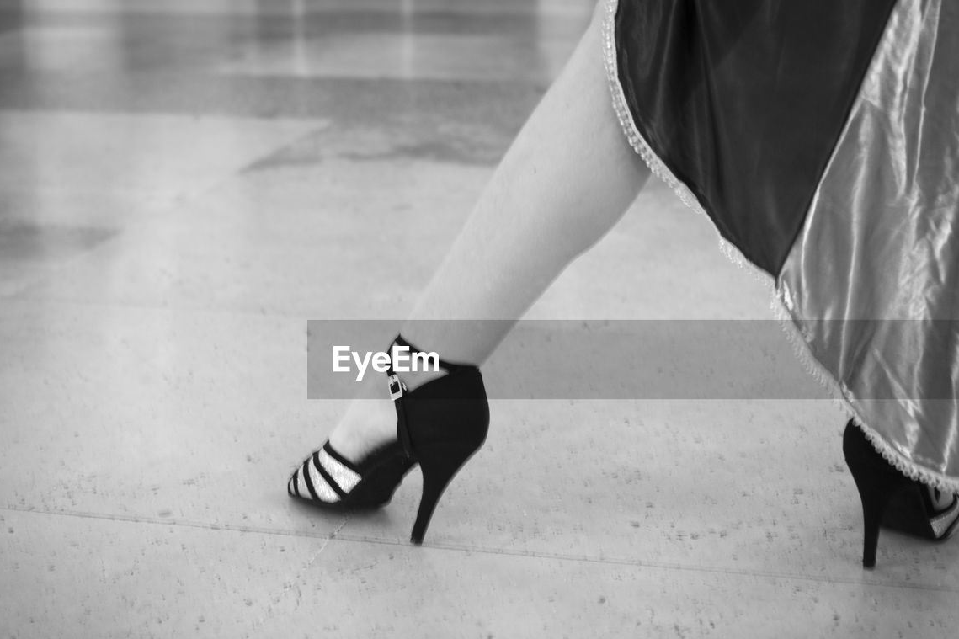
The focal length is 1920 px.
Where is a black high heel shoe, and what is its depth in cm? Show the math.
Location: (419, 441)
Edges: (316, 503), (484, 391)
Apparent size = sqrt((484 - 316)**2 + (503 - 391)**2) = 202 px
True size ~ 18.5 cm
Distance from the camera = focal length * true size / apparent size = 1920 * 18.5 / 202 = 175.8 cm
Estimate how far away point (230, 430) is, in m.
2.025
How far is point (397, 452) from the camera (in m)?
1.785
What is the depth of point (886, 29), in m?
1.571
